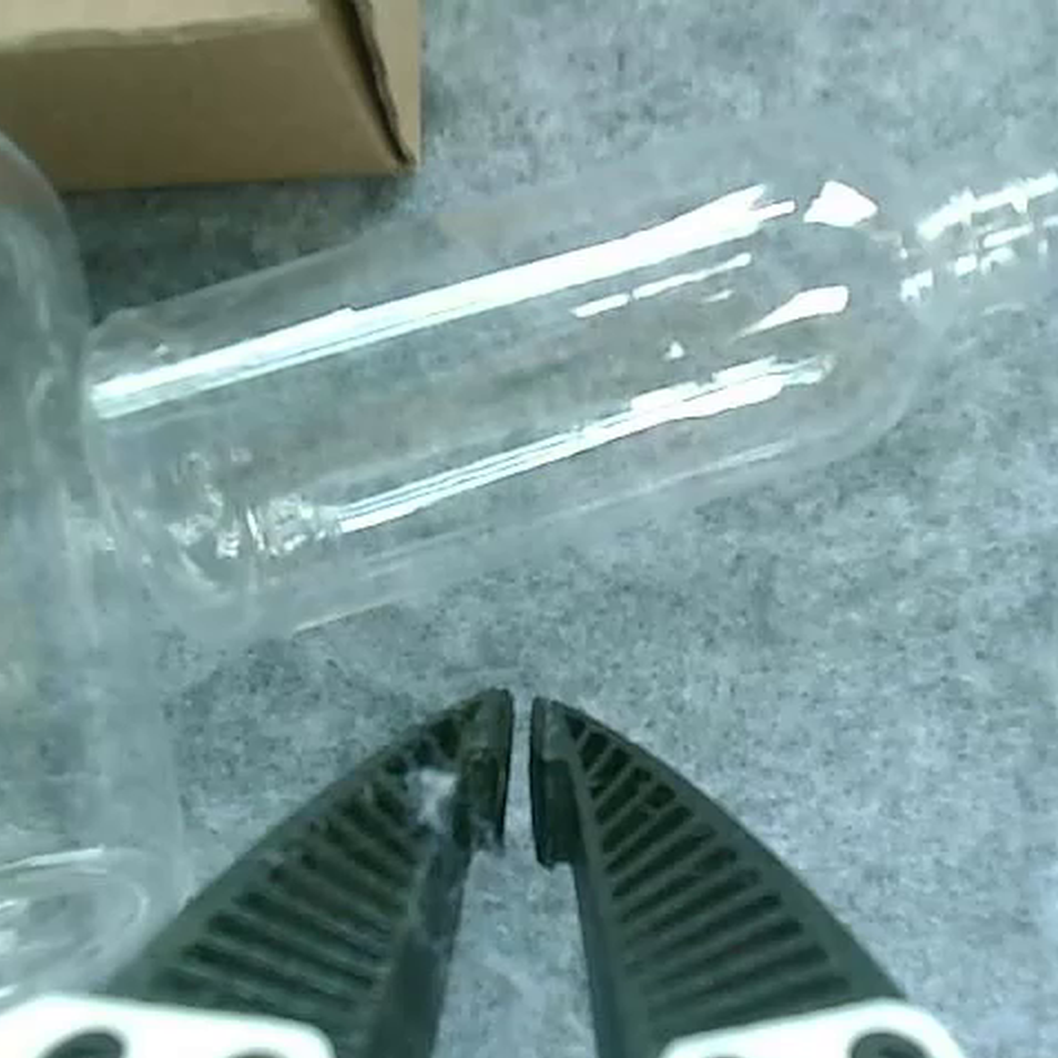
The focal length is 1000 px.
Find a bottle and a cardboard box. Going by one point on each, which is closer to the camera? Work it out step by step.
Bottle: pixel (333, 433), depth ~ 14.3 cm
Cardboard box: pixel (120, 94), depth ~ 11.9 cm
Comparison: 11.9 < 14.3
Answer: cardboard box
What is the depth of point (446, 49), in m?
0.150
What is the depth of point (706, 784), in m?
0.134
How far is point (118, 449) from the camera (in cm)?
14.2
